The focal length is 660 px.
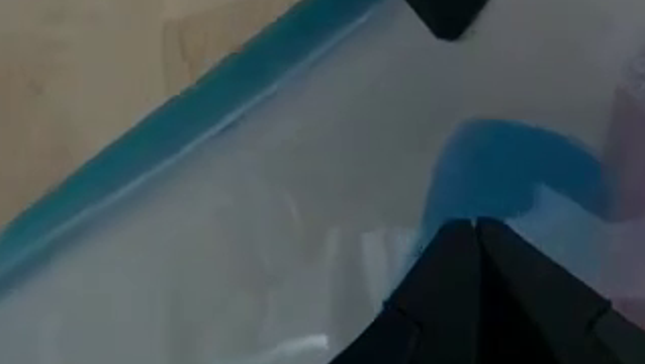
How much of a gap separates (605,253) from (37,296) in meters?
0.177

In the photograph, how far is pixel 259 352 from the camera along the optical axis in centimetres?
19.5

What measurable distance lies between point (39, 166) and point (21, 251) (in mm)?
34

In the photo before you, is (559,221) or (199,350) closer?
(559,221)

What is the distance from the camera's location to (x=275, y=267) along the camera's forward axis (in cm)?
19.7

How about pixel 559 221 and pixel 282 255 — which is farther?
pixel 282 255

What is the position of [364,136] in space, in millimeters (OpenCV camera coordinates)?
(13, -13, 192)

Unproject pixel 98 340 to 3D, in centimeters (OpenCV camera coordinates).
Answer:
(-6.8, 4.9, 21.7)

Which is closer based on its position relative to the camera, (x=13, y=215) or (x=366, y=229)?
(x=366, y=229)

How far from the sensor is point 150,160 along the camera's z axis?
222mm

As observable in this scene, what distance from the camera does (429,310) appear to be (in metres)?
0.073

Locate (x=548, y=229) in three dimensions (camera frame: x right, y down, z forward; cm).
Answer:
(5.8, 1.2, 16.3)

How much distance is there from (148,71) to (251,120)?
2.15 inches

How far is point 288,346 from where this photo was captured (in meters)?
0.192

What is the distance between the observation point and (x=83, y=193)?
22.6 centimetres

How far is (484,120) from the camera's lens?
0.581 feet

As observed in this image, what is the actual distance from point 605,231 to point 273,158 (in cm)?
9.8

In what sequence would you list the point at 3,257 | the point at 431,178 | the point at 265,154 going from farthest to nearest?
the point at 3,257 → the point at 265,154 → the point at 431,178

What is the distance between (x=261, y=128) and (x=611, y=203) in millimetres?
106

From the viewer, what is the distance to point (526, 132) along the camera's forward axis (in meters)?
0.171

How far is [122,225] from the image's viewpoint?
8.69 inches

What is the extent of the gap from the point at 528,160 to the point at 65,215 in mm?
151

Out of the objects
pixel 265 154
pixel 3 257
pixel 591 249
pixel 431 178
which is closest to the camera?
pixel 591 249
